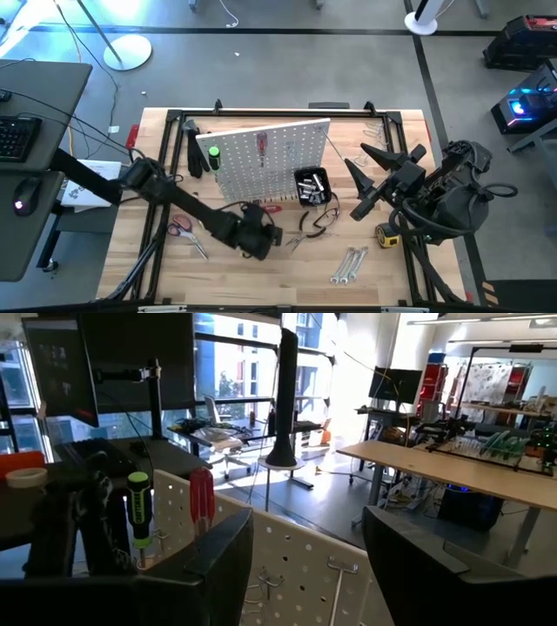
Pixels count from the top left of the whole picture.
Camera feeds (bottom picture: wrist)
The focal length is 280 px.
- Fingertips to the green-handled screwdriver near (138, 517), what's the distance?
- About 0.319 m.
